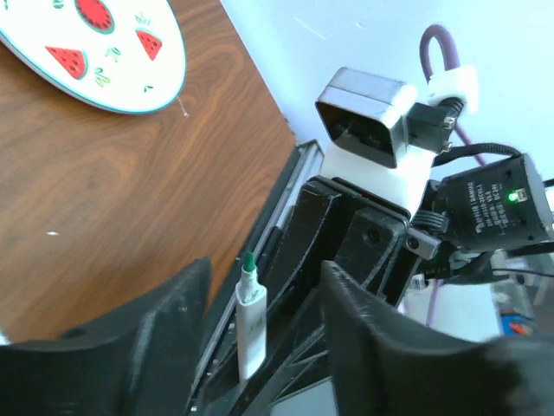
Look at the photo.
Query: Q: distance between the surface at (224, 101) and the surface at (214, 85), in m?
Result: About 0.026 meters.
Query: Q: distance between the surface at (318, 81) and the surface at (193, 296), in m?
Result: About 0.591 meters.
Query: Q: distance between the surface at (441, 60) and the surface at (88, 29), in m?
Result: About 0.509 meters.
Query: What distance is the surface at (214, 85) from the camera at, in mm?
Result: About 465 millimeters.
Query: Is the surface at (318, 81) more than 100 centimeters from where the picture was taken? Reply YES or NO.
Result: NO.
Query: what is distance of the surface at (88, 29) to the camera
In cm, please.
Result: About 30.9 centimeters.
